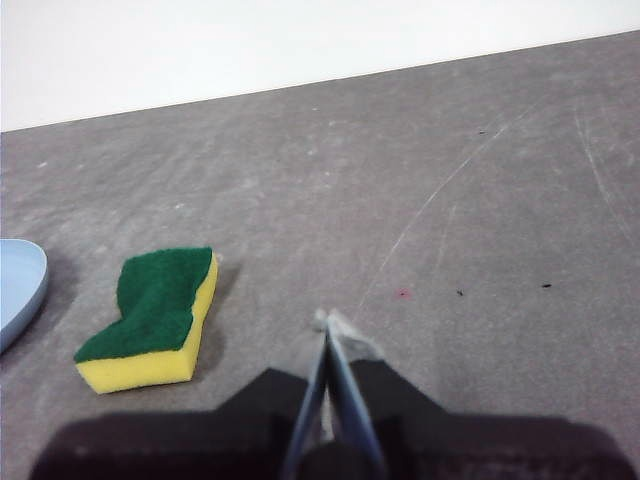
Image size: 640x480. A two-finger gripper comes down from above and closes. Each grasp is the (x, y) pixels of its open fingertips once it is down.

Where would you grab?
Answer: [[116, 311], [233, 284]]

